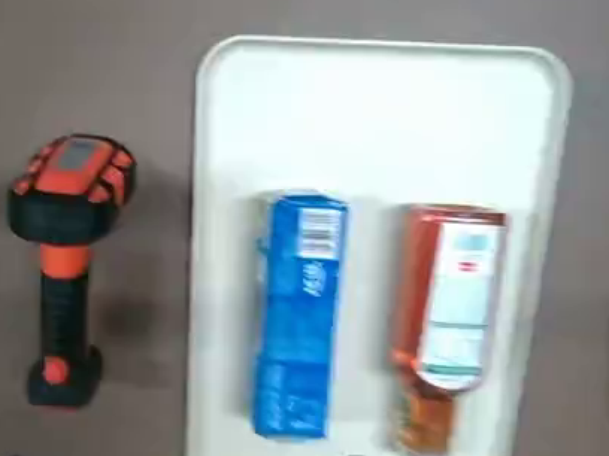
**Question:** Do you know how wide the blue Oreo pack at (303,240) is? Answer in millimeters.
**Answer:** About 51 millimeters.

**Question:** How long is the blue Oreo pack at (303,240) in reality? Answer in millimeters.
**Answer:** Maybe 174 millimeters.

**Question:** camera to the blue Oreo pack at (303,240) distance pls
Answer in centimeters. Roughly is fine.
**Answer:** The blue Oreo pack at (303,240) sits about 39 centimeters away.

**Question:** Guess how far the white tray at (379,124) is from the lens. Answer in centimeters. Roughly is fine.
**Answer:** Around 43 centimeters.

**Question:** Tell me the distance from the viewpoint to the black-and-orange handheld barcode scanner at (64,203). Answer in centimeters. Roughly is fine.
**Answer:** 36 centimeters from the camera.

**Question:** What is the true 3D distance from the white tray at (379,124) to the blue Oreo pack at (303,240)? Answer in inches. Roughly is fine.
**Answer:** It's about 4 inches.

